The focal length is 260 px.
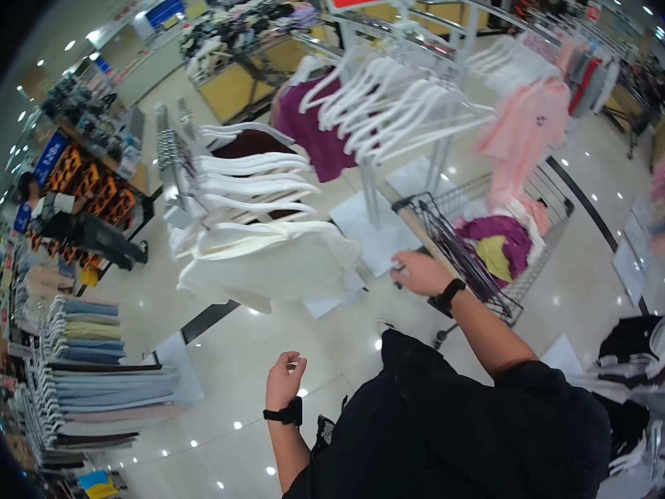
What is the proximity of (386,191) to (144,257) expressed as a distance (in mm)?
2317

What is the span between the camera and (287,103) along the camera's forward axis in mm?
887

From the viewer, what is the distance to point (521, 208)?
36.38 inches

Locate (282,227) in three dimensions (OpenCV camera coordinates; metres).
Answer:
(-0.089, -0.039, 0.447)

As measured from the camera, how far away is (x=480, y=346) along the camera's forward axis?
390 mm

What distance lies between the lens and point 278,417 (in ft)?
1.416

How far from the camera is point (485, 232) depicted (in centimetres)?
84.7

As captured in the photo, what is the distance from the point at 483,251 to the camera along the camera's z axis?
0.873 metres

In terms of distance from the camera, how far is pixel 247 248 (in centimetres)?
44.7

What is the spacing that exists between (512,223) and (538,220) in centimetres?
26.2

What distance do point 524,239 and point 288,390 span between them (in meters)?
0.997

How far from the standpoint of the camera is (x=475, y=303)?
0.407 metres

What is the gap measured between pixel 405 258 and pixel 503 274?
0.659 meters

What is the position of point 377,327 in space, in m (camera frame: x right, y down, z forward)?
(0.270, 0.469, 1.474)

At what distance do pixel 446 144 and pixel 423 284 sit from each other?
1135 mm

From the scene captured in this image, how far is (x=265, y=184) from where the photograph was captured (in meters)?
0.471

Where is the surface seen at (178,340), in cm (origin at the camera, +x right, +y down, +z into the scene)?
(-124.8, 70.9, 167.8)
